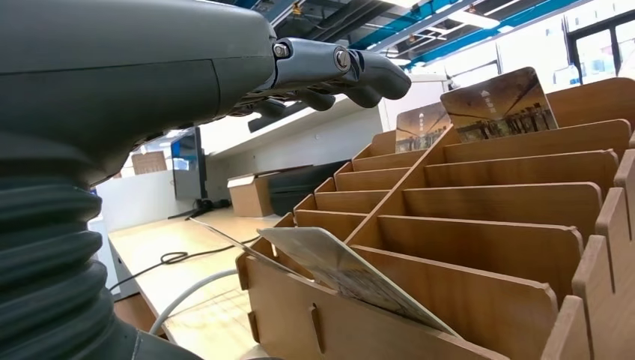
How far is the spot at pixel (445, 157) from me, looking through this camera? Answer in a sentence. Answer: Seen from the camera, the spot at pixel (445, 157) lies at a depth of 8.3 in.
